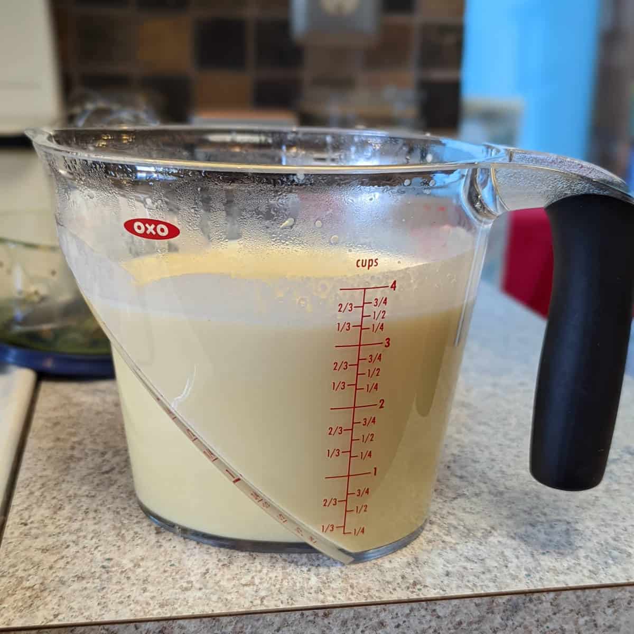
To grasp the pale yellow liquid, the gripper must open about 109 mm.
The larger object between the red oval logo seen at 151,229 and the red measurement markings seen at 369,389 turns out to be the red measurement markings.
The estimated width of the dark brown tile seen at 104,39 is 49 mm.
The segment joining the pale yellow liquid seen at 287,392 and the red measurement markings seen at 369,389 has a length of 27 mm.
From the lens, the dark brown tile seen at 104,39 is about 1099 mm away.
